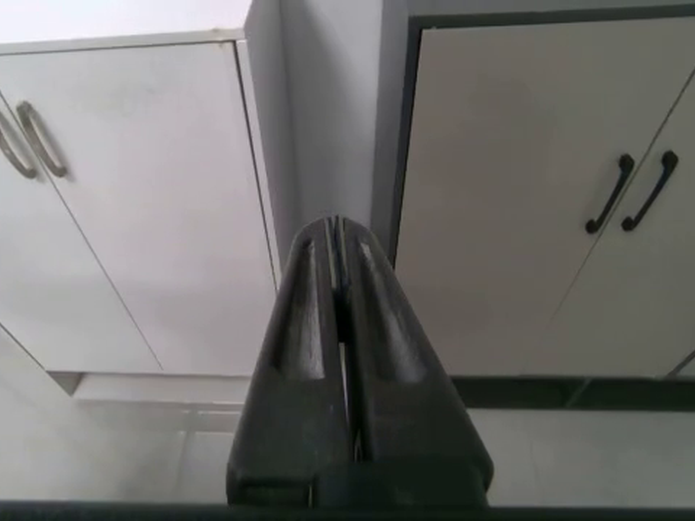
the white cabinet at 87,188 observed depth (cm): 60
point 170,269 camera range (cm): 73
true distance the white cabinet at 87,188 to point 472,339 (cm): 71
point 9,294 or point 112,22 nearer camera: point 112,22
